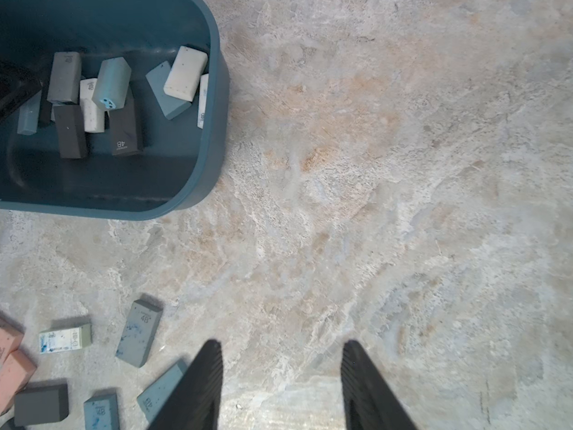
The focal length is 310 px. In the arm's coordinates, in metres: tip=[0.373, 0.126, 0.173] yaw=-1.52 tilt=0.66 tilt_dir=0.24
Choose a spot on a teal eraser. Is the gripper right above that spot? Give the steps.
Teal eraser: pixel (112, 83)
Spot straight below the gripper: (315, 288)
Error right in the image ≈ -0.167 m
Error up in the image ≈ 0.158 m
Image right, in the arm's axes = (cos(yaw), sin(yaw)) = (cos(-1.52), sin(-1.52)) = (0.051, -0.999)
Image up, in the arm's axes = (-sin(yaw), cos(yaw)) = (0.999, 0.051)
Move = error right * image right + error up * image up = -0.167 * (0.051, -0.999) + 0.158 * (0.999, 0.051) = (0.149, 0.175) m
Target = tip + move = (0.373, 0.126) + (0.149, 0.175) = (0.522, 0.301) m
Length of the move = sqrt(0.149^2 + 0.175^2) = 0.230 m
Lined up (within 0.02 m)? 0.230 >= 0.02, so no
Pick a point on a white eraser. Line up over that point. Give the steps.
White eraser: pixel (189, 63)
Spot straight below the gripper: (315, 288)
Error right in the image ≈ -0.106 m
Error up in the image ≈ 0.177 m
Image right, in the arm's axes = (cos(yaw), sin(yaw)) = (cos(-1.52), sin(-1.52)) = (0.051, -0.999)
Image up, in the arm's axes = (-sin(yaw), cos(yaw)) = (0.999, 0.051)
Move = error right * image right + error up * image up = -0.106 * (0.051, -0.999) + 0.177 * (0.999, 0.051) = (0.171, 0.115) m
Target = tip + move = (0.373, 0.126) + (0.171, 0.115) = (0.544, 0.241) m
Length of the move = sqrt(0.171^2 + 0.115^2) = 0.206 m
Lined up before the move (within 0.02 m)? 0.206 >= 0.02, so no
